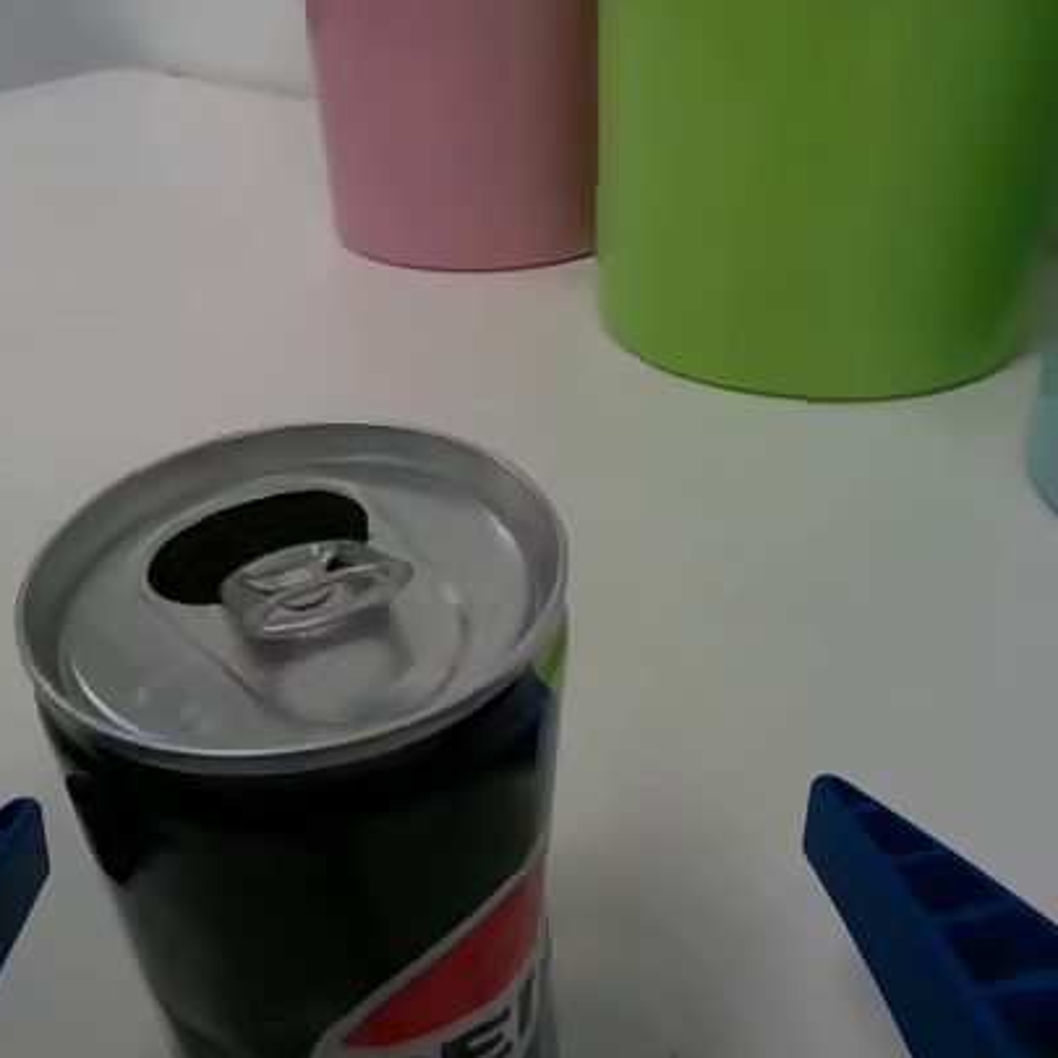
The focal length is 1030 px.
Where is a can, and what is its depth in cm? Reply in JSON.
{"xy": [314, 748], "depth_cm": 8.1}
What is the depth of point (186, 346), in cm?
39.4
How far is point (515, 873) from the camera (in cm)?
9.9
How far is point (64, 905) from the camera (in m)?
0.188
